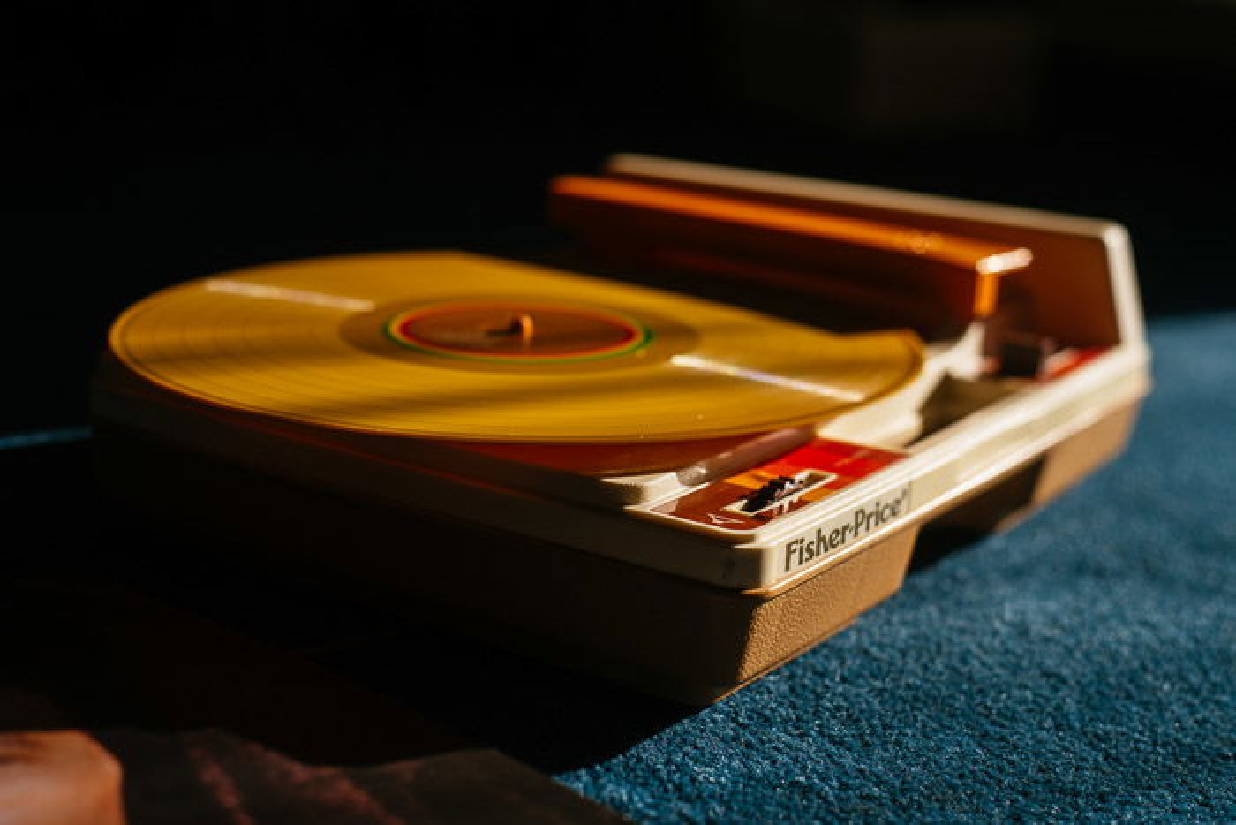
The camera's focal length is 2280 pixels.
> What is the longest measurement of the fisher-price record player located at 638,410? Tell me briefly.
Somewhere around 38.1 cm.
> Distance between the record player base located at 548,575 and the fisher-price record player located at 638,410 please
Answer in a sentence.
The distance is about 7.0 cm.
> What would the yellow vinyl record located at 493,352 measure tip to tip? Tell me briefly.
30.1 cm.
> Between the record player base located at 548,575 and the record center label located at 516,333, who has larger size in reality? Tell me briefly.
The record player base, at its longest.
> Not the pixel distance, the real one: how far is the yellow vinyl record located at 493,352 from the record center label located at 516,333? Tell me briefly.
Around 2.3 cm.
